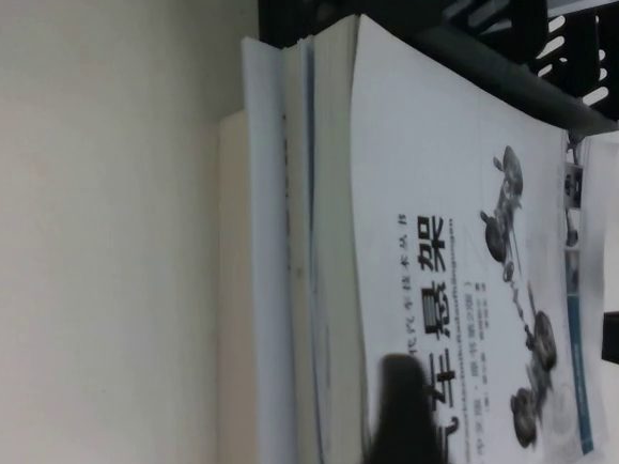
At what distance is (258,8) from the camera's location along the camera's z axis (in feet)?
1.02

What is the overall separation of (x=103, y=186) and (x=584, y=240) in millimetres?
332

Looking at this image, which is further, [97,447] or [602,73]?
[602,73]

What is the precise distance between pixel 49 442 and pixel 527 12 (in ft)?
0.98

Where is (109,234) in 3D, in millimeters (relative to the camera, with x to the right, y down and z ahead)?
(-74, 1, 237)

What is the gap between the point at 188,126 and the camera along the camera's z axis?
0.891 feet

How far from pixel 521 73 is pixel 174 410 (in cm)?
23.5

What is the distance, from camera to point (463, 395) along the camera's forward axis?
286mm

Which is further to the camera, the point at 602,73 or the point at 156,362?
the point at 602,73

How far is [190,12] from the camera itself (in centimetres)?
28.0

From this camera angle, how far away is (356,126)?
0.812 ft

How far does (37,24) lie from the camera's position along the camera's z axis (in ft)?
0.74

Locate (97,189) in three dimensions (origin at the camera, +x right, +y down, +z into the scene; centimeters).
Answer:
(-7.7, -1.5, 23.6)

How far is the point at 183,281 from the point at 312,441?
3.16 inches

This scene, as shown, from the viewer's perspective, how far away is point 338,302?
0.798 feet

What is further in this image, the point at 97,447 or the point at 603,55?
the point at 603,55

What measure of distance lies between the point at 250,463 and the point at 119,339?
0.237 feet

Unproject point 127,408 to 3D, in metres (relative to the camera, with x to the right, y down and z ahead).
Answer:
(-0.066, 0.064, 0.233)

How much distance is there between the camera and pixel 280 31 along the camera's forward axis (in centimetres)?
30.2

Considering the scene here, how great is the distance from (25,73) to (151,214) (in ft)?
0.22

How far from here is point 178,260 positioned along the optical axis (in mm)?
259
